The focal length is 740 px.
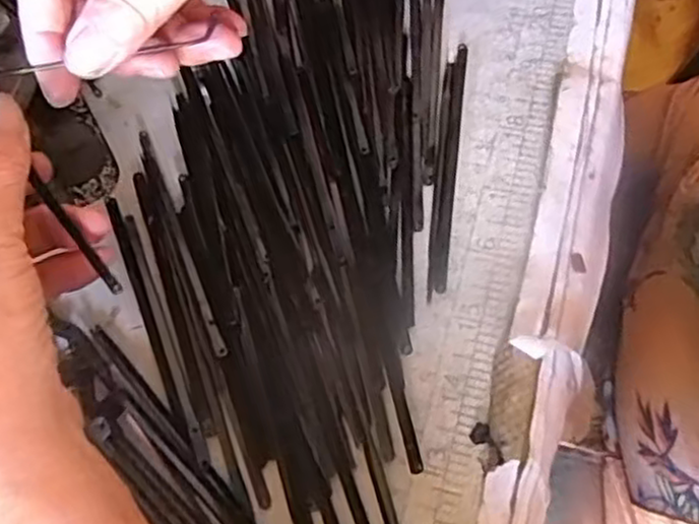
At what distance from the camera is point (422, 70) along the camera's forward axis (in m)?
0.29

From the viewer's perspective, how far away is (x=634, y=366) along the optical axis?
1.131ft

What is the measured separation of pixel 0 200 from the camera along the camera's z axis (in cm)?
19.9

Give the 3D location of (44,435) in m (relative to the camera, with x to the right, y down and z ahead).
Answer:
(-0.072, 0.041, 0.174)

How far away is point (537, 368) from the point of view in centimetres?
24.0

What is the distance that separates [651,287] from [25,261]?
0.28 meters

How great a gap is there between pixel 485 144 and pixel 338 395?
10.8 cm

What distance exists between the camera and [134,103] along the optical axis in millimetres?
296

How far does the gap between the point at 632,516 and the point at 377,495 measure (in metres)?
0.17

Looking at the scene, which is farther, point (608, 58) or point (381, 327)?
point (608, 58)

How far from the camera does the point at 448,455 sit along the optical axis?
0.24m

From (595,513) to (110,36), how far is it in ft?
1.01

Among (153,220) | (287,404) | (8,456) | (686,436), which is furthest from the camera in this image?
(686,436)

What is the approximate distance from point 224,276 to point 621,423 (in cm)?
20.9

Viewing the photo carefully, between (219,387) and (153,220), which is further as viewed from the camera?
(153,220)

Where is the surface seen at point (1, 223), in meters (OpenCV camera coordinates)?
(-0.092, -0.010, 0.194)

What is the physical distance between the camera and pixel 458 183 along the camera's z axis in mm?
272

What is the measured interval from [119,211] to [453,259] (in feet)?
0.42

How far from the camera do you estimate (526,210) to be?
26.5 cm

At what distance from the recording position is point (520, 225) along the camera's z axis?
0.866ft

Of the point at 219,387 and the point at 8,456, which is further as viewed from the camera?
the point at 219,387

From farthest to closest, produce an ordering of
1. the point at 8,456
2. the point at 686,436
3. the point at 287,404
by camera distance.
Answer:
the point at 686,436, the point at 287,404, the point at 8,456

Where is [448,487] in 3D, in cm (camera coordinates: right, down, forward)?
(3.2, 7.3, 23.8)
